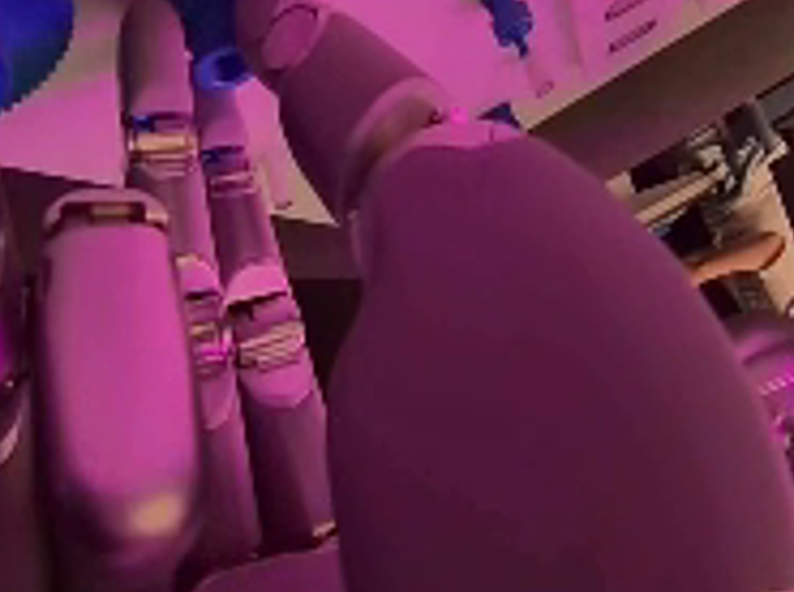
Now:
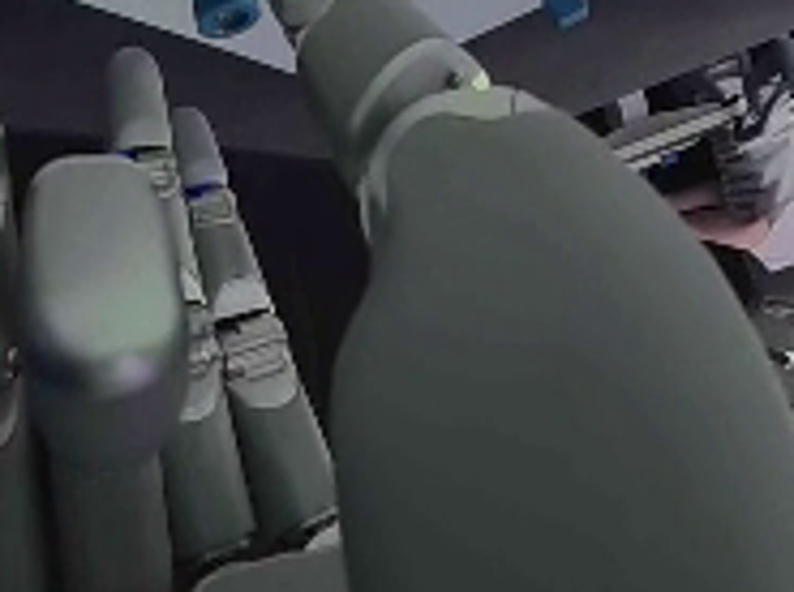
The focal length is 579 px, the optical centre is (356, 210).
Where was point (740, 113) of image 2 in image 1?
[721, 177]
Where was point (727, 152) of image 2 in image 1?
[716, 215]
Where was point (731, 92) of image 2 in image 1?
[711, 159]
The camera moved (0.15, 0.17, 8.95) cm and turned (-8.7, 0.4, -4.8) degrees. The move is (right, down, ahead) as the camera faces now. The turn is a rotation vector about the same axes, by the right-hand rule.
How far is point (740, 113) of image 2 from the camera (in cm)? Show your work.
Same point in image 1: (721, 177)
Lens distortion: too large to triangulate
Depth ≈ 142.5 cm
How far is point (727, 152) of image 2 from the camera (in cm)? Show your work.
Same point in image 1: (716, 215)
Lens distortion: too large to triangulate
Depth ≈ 170.8 cm
